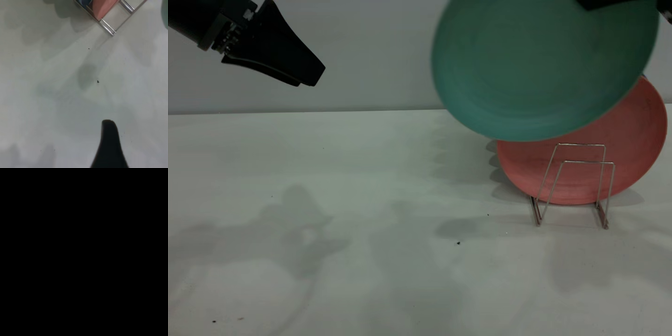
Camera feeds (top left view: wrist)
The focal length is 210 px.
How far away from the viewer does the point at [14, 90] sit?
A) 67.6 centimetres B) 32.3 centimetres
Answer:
B)
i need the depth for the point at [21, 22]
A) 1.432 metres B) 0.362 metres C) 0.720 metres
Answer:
B)
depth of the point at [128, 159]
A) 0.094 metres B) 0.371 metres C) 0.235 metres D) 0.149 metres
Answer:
B)
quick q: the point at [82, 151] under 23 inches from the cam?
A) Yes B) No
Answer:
A)
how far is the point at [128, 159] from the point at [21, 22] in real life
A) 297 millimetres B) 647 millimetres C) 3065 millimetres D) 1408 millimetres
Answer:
A)
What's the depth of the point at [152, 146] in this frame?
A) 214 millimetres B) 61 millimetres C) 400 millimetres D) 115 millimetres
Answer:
C)
